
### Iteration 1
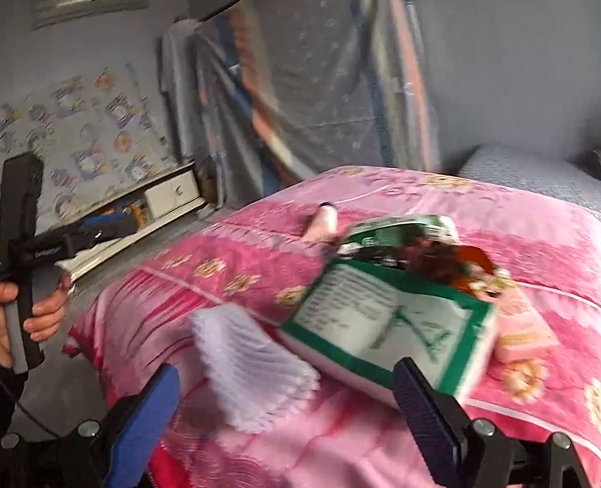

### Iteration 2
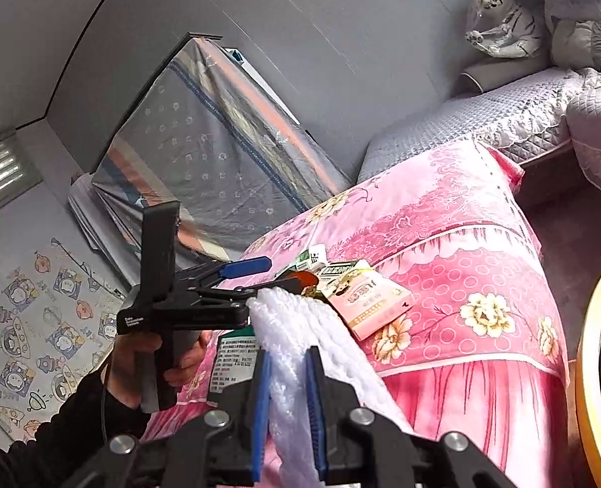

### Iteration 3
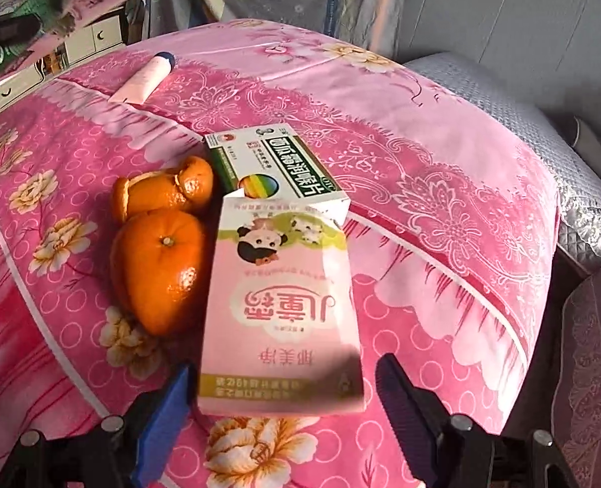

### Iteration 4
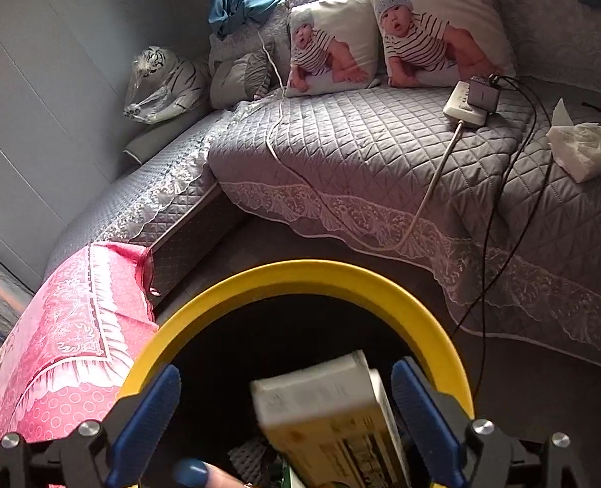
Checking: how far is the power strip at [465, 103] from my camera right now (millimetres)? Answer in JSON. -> {"estimate_mm": 482}
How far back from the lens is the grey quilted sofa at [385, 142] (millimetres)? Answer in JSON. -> {"estimate_mm": 528}
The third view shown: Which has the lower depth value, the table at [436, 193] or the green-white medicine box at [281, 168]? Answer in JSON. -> {"estimate": "green-white medicine box"}
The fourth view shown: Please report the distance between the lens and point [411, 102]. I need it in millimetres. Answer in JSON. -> {"estimate_mm": 646}
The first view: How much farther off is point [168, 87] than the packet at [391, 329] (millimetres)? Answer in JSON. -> {"estimate_mm": 2144}
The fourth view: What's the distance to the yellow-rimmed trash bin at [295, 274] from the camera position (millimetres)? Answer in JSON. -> {"estimate_mm": 243}
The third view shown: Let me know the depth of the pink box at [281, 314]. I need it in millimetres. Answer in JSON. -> {"estimate_mm": 117}
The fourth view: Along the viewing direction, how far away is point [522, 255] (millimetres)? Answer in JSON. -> {"estimate_mm": 371}
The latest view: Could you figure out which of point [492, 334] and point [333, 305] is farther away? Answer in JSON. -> {"estimate": "point [492, 334]"}
